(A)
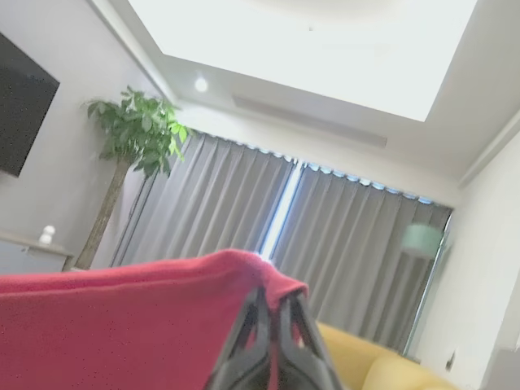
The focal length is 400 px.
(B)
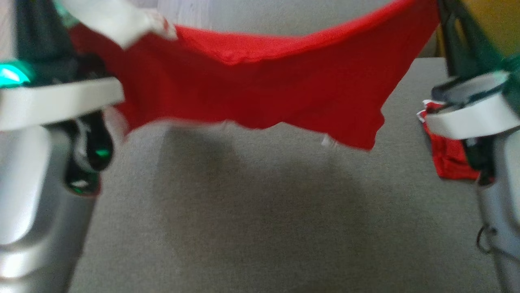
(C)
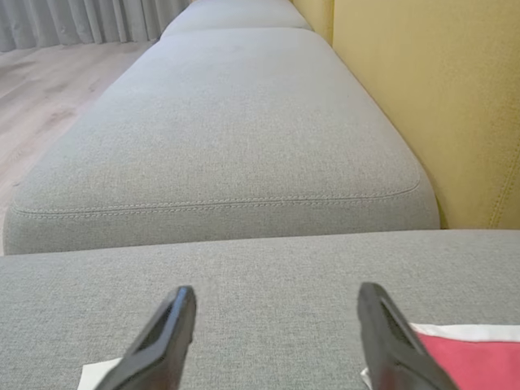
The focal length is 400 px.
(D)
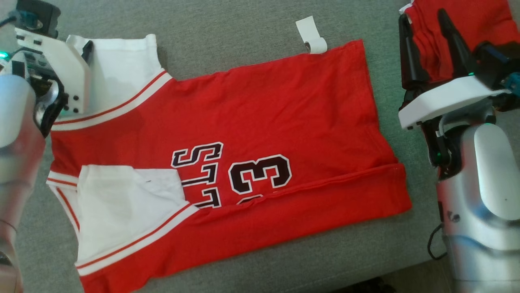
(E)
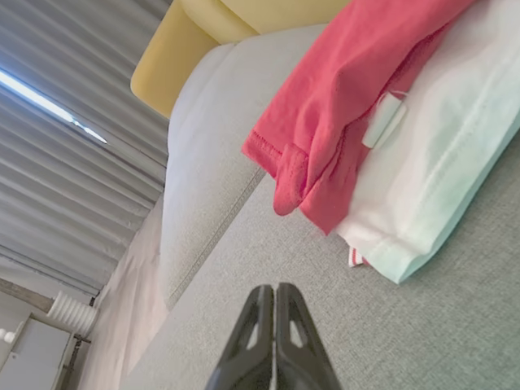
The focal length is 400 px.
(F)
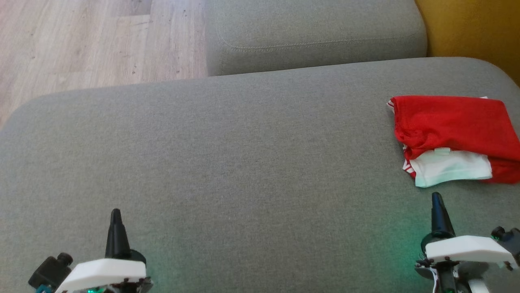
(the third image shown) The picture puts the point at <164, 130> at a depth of 0.58m.
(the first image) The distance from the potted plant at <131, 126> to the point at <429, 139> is 2.35m.
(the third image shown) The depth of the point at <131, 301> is 0.27m.
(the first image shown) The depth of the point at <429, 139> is 3.24m.
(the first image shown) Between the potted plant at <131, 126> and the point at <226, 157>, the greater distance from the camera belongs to the point at <226, 157>.
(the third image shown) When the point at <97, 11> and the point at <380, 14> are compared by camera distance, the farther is the point at <97, 11>.
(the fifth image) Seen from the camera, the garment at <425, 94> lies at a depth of 0.18m.
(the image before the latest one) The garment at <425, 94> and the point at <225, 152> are 0.52m apart.
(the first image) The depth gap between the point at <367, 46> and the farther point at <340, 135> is 1.13m.
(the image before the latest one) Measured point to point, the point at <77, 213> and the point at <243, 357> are 4.02m apart.
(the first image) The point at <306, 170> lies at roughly 3.95m from the camera.
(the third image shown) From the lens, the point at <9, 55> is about 3.18m away.
